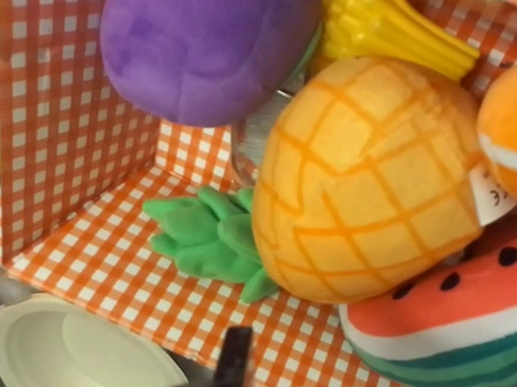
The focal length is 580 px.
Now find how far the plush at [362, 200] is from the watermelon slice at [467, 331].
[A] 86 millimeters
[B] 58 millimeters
[B]
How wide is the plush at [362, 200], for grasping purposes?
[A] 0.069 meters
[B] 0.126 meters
[A]
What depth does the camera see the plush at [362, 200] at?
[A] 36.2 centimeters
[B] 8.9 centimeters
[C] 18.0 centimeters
[C]
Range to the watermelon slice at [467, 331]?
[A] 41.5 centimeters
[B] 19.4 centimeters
[B]
